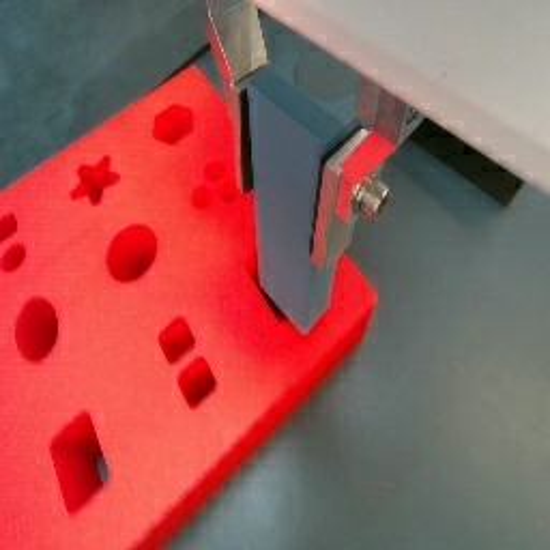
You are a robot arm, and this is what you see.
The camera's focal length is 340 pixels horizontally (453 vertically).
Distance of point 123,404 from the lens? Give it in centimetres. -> Close to 19.2 centimeters.
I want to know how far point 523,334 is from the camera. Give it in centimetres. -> The depth is 24.3 centimeters.
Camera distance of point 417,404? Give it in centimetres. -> It's about 23.0 centimeters away.
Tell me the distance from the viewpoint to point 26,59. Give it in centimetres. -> It's roughly 30.8 centimeters from the lens.
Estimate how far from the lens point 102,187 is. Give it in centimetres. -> Looks like 27.3 centimeters.
